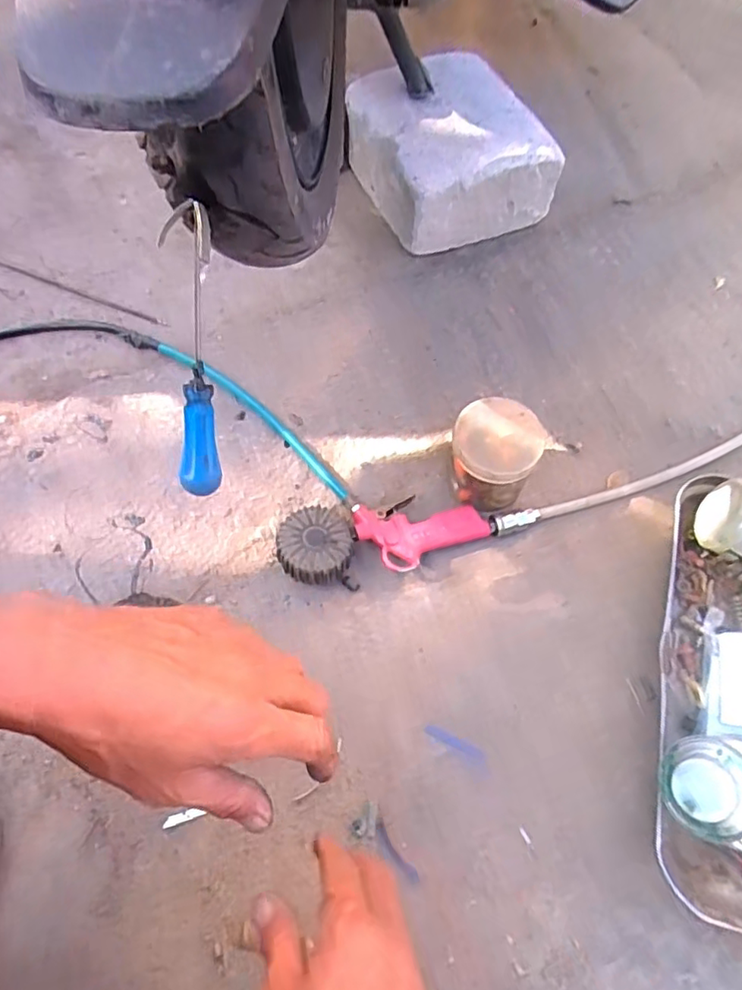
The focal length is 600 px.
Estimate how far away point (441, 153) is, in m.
0.713
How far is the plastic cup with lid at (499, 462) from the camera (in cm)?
58.1
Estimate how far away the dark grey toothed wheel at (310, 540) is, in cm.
57.2
